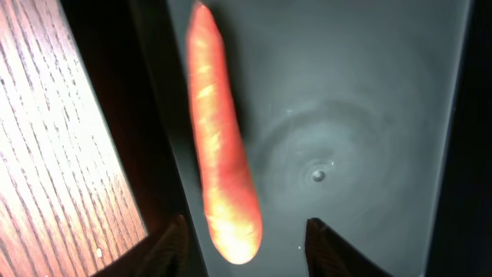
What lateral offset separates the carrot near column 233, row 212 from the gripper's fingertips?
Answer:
0.5cm left
